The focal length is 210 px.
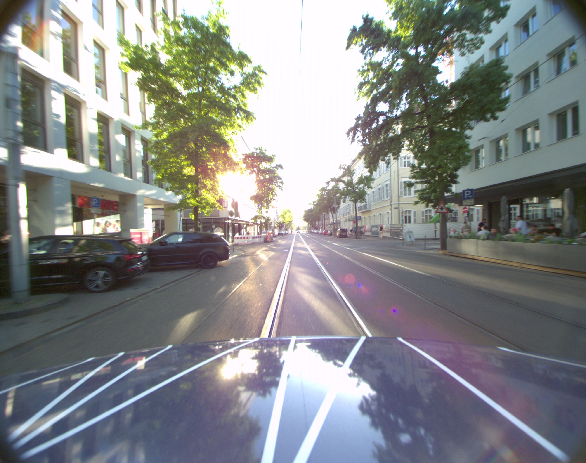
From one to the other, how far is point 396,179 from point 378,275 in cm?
2537

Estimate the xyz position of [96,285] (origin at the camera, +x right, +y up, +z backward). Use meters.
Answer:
(-5.63, -1.47, -5.88)

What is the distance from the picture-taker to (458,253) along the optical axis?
10.4 metres

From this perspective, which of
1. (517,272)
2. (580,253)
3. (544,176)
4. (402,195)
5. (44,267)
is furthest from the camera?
(402,195)

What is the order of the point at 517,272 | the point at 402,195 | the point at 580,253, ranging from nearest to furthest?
the point at 580,253 < the point at 517,272 < the point at 402,195

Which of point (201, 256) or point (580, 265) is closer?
point (580, 265)

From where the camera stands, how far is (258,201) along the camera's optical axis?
1201 inches

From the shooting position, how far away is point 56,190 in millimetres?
7889

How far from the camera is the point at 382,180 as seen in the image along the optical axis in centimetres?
3191

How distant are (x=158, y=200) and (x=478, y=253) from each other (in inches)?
714

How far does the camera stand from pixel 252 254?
15508 millimetres

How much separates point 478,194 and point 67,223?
21339mm

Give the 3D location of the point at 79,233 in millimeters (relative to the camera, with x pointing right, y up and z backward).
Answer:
(-12654, 31, -12156)

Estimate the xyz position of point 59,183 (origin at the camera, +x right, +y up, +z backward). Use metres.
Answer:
(-9.11, 1.96, -8.00)

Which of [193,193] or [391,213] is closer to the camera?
[193,193]

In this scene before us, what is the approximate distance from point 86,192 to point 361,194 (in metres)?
28.0

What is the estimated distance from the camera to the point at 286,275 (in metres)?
7.88

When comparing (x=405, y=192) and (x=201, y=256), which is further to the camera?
(x=405, y=192)

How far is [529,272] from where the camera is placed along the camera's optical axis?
722cm

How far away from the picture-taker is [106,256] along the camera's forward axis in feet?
19.9

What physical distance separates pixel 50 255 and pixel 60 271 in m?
0.50

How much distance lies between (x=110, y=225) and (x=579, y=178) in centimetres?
2549

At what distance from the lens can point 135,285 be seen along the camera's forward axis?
7.28 m
